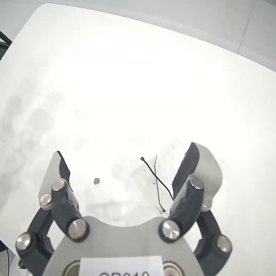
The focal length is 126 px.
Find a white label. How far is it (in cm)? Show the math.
Location: (122, 266)
Edge pixels: (80, 265), (162, 265)
Span in pixels = 162 - 80 = 82 px
Real span ~ 3.2 cm
Distance from the camera = focal length * real span / span in pixels = 126 * 3.2 / 82 = 4.9 cm
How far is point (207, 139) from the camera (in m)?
0.222
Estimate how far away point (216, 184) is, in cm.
7.4
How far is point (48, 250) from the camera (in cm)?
6.3
